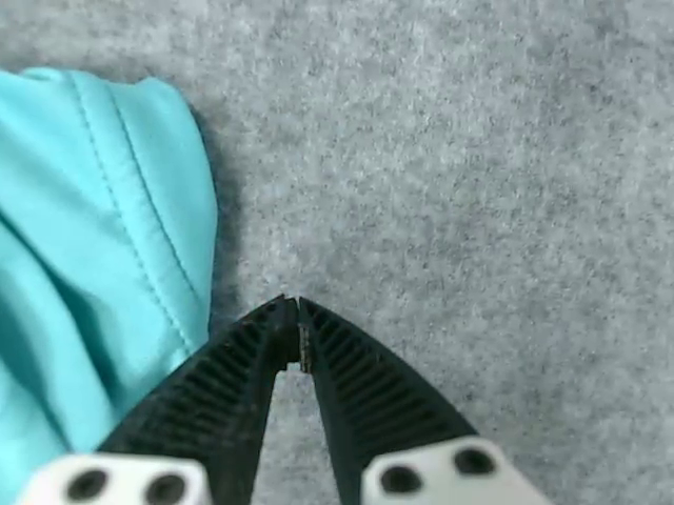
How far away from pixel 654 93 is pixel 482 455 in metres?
0.14

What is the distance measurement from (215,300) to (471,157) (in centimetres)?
8.7

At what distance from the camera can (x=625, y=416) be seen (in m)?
0.16

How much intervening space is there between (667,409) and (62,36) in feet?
0.72

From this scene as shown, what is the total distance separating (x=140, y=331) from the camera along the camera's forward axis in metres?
0.12

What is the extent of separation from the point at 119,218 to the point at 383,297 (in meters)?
0.08

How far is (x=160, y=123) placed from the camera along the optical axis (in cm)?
11.9

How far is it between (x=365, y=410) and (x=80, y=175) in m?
0.09

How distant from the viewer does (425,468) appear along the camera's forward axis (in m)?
0.08

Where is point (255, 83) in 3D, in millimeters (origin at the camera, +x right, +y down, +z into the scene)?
(-21, -44, 131)

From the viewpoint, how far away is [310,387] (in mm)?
144

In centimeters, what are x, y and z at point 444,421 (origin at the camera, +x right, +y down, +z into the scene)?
(2.1, 3.2, 8.8)

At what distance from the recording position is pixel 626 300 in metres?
0.16

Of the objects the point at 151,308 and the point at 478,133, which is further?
the point at 478,133

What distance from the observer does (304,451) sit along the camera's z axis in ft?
0.48

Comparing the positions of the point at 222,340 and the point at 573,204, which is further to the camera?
the point at 573,204

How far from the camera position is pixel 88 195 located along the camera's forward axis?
0.382ft

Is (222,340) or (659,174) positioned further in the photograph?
(659,174)

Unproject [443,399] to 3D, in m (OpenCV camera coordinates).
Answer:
(0.022, 0.030, 0.093)

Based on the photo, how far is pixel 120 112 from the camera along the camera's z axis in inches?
4.51
